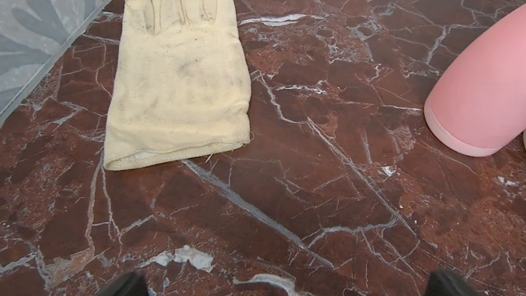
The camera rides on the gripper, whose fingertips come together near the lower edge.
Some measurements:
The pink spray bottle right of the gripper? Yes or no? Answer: Yes.
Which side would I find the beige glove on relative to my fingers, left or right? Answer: Left.
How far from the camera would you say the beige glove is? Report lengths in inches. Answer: About 12.1 inches.
